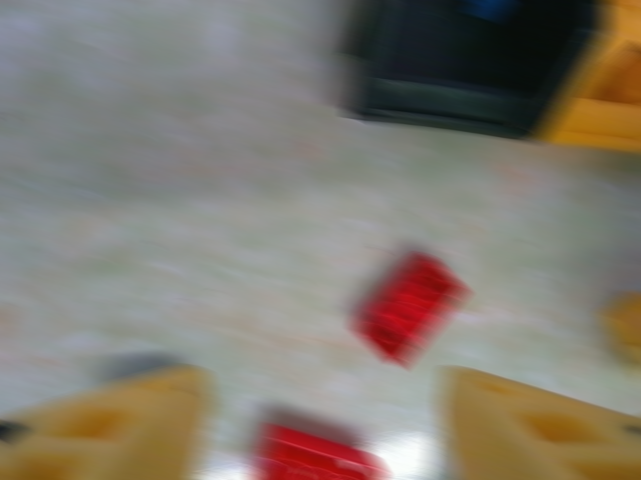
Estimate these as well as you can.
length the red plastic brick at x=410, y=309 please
63 mm

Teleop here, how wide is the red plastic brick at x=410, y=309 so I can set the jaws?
36 mm

